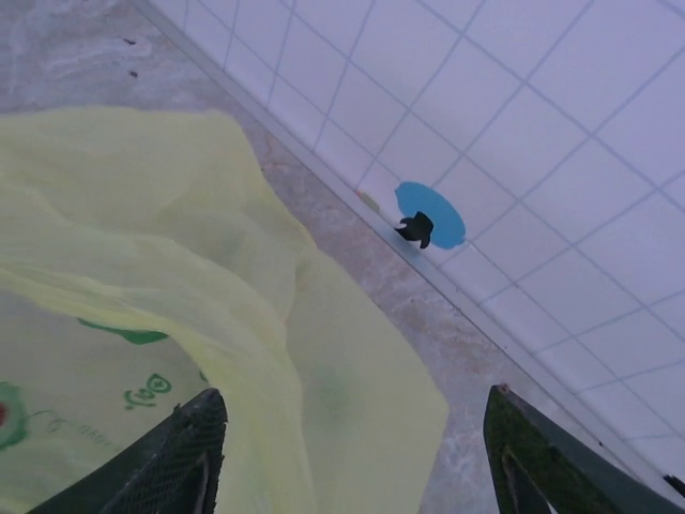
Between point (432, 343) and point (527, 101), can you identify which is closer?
point (527, 101)

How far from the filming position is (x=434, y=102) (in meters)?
0.37

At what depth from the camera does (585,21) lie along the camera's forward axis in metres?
0.28

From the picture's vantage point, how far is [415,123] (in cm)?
39.5

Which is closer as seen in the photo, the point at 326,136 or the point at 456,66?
the point at 456,66

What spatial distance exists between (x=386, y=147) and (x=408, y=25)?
11.6cm

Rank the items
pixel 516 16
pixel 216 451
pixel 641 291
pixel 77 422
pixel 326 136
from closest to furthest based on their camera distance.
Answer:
pixel 216 451, pixel 77 422, pixel 516 16, pixel 641 291, pixel 326 136

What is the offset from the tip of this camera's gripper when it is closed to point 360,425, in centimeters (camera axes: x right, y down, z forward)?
(0.8, 9.5, 22.8)

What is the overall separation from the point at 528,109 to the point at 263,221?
23.6 cm

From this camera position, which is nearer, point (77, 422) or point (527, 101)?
point (77, 422)

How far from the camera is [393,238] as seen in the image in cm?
46.7

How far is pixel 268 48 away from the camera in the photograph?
45.5cm

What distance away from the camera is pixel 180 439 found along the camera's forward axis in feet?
0.23

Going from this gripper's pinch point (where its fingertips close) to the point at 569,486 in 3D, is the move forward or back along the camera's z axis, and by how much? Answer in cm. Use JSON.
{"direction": "back", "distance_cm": 3.6}

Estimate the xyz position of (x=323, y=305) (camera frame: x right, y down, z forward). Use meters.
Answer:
(-0.020, 0.042, 0.366)

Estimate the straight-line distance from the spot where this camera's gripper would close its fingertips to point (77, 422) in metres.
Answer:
0.24

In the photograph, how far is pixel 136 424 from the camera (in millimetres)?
266

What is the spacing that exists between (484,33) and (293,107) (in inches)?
9.15

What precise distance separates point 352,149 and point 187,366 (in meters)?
0.28

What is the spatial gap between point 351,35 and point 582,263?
0.29 meters

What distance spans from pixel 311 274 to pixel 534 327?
244 mm

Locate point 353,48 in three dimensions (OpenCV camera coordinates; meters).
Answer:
(0.007, -0.196, 0.392)

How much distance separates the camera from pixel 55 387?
0.855 feet

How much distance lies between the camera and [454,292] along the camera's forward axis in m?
0.46

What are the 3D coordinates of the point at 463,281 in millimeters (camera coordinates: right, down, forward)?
(130, 26, 464)

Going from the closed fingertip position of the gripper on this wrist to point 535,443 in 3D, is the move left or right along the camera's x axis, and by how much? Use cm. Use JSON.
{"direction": "right", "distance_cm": 3.0}

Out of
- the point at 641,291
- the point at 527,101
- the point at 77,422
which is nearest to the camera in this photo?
the point at 77,422
